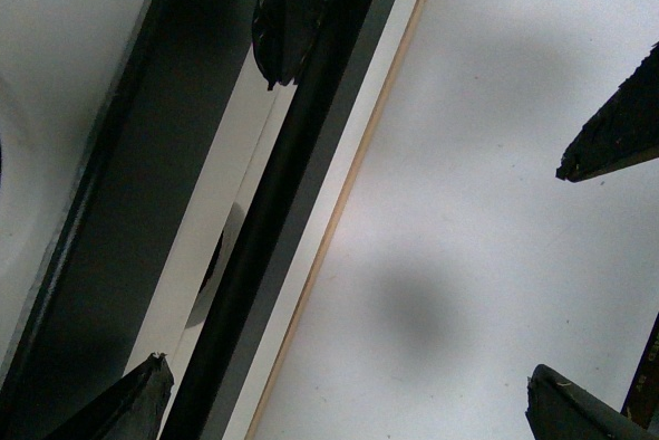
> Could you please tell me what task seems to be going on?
Possibly reaching toward an appliance or drawer
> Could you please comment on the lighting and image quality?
The lighting is dim and uneven, with soft shadows on the pale surface and a slightly grainy look.
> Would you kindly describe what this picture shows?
A close, tilted view shows a pale, lightly speckled surface beside long black, grey and cream strips running diagonally, with dark, rough-edged gripper fingers reaching in from the edges.
> State the distance between the gripper fingertips and the spot at (269, 271). Answer in a sentence.
The distance separating the spot at (269, 271) from the fingertips is 2.9 centimetres.
